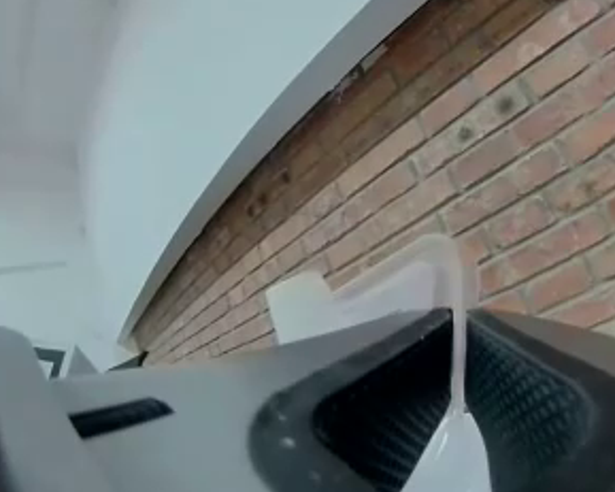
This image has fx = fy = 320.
[INFO] the spot at (250,205) vs the spot at (562,58) depth delta: 26.6 in
[INFO] closest to lens, the spot at (181,113) or the spot at (401,122): the spot at (401,122)
[INFO] measured depth of the spot at (167,43): 40.0 in
